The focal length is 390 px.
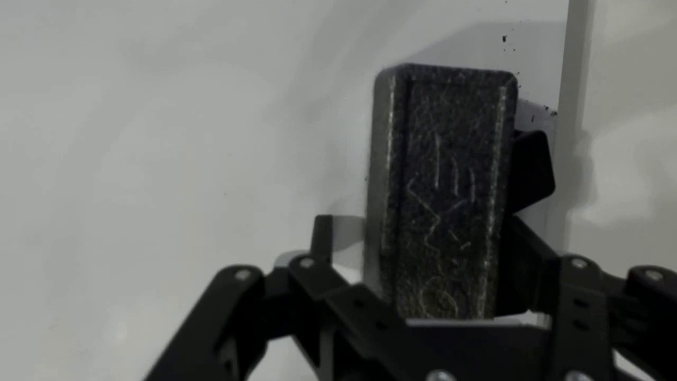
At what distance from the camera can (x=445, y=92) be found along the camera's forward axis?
0.481 ft

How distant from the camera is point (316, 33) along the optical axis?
15.9 centimetres

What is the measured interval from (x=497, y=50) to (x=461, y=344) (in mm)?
148

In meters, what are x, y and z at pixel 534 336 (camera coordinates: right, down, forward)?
(0.045, 0.034, 0.091)

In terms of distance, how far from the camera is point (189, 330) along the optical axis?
90 mm

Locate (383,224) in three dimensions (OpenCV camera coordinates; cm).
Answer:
(1.6, 1.3, 15.3)

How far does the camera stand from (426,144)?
0.488ft

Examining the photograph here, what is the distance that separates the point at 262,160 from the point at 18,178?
86 millimetres

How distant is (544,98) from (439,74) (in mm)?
81

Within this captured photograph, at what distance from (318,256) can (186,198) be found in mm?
62

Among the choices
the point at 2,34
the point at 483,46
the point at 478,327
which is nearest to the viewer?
the point at 478,327

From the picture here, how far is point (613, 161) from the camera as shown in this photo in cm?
24.1

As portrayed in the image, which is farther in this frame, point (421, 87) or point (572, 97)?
point (572, 97)

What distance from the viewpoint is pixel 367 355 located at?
3.15 inches

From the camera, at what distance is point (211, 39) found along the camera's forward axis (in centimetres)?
14.7

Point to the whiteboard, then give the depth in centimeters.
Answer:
(184,159), 14.9 centimeters

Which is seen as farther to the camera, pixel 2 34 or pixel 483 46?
pixel 483 46

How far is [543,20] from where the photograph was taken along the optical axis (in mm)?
190
